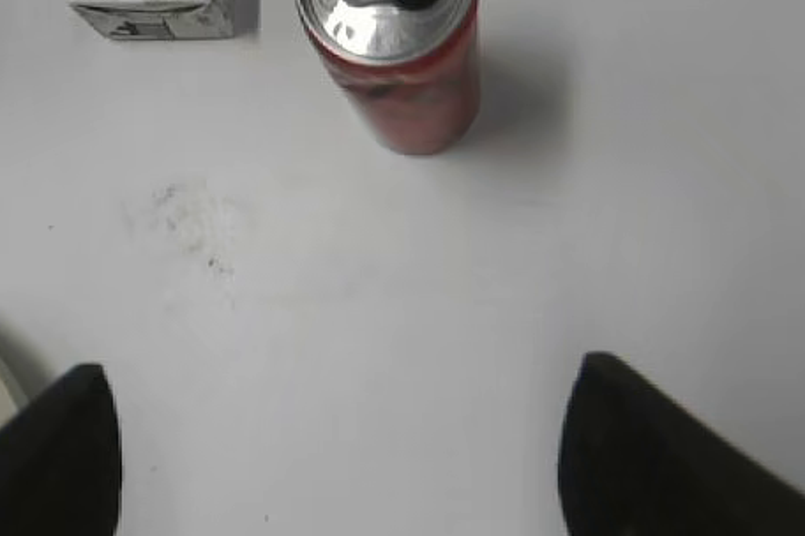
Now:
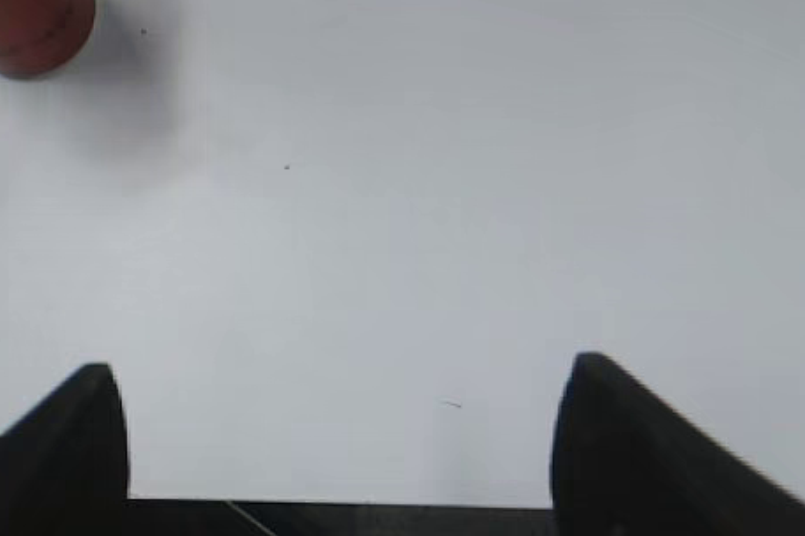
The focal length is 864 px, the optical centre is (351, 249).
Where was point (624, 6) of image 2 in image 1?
hidden
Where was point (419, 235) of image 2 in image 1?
out of view
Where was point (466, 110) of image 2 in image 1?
out of view
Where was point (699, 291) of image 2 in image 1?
out of view
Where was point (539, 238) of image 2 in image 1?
out of view
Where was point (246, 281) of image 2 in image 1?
out of view
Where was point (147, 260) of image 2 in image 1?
out of view
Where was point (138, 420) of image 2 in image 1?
out of view
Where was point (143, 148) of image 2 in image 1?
out of view
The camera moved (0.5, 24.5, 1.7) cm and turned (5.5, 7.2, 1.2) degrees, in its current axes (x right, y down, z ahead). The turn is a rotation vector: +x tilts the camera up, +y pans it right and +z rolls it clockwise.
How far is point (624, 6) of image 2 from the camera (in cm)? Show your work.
Same point in image 1: hidden, so can't triangulate
Depth ≈ 34.9 cm
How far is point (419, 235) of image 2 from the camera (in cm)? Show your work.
Same point in image 1: out of view, so can't triangulate
Depth ≈ 33.5 cm
